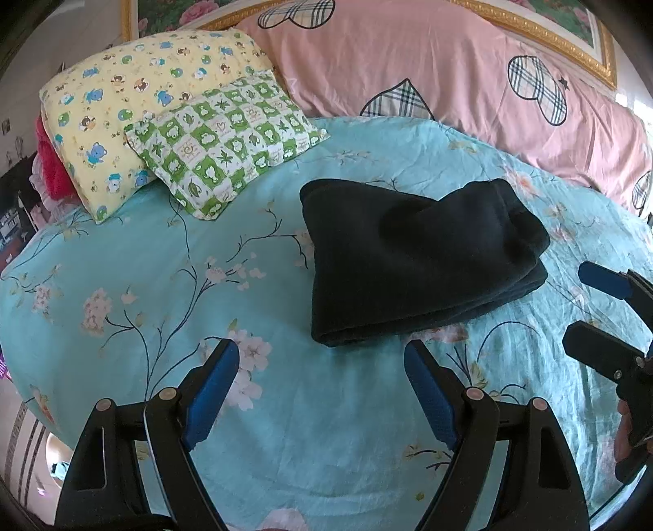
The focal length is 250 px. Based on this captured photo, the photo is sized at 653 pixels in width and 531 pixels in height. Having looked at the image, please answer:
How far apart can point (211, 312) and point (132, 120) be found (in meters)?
0.37

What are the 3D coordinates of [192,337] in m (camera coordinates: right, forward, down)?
(-0.116, 0.198, 0.058)

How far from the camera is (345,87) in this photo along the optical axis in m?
0.47

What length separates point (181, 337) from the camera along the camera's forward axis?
0.646 feet

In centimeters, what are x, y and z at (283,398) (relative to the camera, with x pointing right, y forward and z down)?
(-2.8, 16.2, 9.0)

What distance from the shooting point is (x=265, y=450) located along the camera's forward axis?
5.30 inches

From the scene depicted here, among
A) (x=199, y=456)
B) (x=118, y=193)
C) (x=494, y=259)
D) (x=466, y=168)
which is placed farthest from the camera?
(x=466, y=168)

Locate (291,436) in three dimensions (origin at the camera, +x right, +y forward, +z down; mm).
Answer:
(-20, 143, 110)

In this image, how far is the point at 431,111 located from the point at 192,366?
643 millimetres

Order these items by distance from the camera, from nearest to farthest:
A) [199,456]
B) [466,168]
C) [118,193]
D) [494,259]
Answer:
[199,456]
[494,259]
[118,193]
[466,168]

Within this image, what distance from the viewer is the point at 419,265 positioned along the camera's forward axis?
0.591ft

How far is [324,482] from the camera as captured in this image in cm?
11.8

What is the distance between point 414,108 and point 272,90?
325 millimetres

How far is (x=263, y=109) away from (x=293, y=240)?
305 mm

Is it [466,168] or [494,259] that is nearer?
[494,259]

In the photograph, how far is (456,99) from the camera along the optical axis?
411mm

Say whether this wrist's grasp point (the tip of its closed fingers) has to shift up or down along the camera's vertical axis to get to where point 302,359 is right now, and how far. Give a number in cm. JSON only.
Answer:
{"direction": "down", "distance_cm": 3.2}

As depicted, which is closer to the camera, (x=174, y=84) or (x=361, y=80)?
(x=174, y=84)

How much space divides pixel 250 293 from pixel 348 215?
0.384 feet

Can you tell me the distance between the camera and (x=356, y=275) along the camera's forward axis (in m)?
0.18

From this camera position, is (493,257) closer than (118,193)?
Yes

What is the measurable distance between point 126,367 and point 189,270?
0.432 feet

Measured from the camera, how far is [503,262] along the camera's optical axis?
0.18 metres

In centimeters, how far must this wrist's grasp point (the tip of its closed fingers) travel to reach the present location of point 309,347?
6.7

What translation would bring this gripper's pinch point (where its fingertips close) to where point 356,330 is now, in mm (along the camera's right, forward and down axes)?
(24, 39, 6)

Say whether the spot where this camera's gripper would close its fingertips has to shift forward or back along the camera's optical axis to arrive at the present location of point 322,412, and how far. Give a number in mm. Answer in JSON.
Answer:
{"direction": "forward", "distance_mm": 24}

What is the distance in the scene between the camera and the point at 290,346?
193 millimetres
